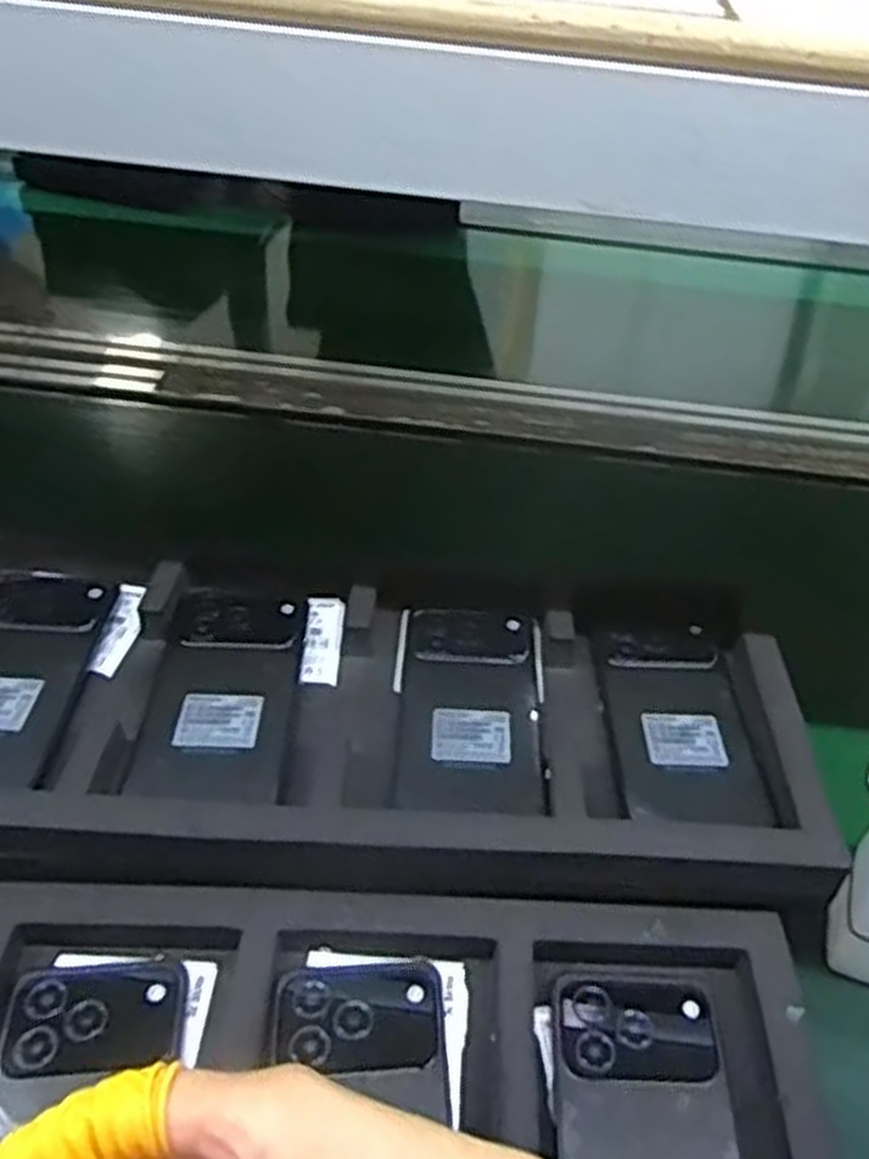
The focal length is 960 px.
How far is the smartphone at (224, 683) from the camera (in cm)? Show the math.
Edge pixels: (234, 592), (200, 799)
True size across the view ≈ 11.2 cm
Size in pixels = sqrt((234 - 200)^2 + (799 - 592)^2) = 210 px
Depth = focal length * true size / size in pixels = 960 * 11.2 / 210 = 51.2 cm
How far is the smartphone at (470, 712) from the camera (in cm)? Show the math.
Edge pixels: (470, 609), (470, 813)
True size across the view ≈ 10.9 cm
Size in pixels = 813 - 609 = 204 px
Depth = focal length * true size / size in pixels = 960 * 10.9 / 204 = 51.3 cm
